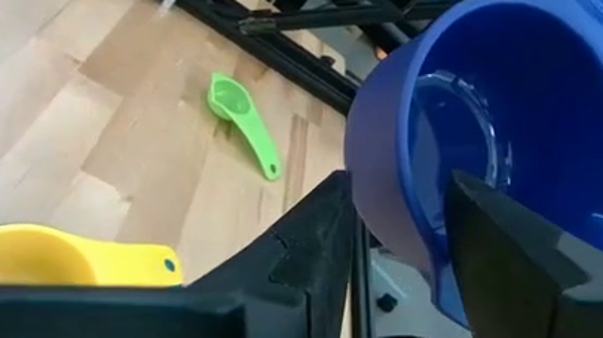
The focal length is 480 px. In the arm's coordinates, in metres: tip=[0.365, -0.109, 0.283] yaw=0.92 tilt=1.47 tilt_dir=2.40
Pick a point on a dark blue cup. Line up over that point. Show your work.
Dark blue cup: pixel (511, 129)
Spot straight below the gripper: (387, 195)
Error right in the image ≈ 0.038 m
Error up in the image ≈ 0.047 m
Image right, in the arm's axes = (cos(yaw), sin(yaw)) = (cos(0.92), sin(0.92)) = (0.606, 0.796)
Image up, in the arm's axes = (-sin(yaw), cos(yaw)) = (-0.796, 0.606)
Move = error right × image right + error up × image up = 0.038 × (0.606, 0.796) + 0.047 × (-0.796, 0.606) = (-0.014, 0.059) m
New position = tip + move = (0.365, -0.109) + (-0.014, 0.059) = (0.351, -0.050) m
Distance to move = √((-0.014)² + 0.059²) = 0.061 m
Lined up before the move (within 0.02 m)? 0.061 ≥ 0.02, so no
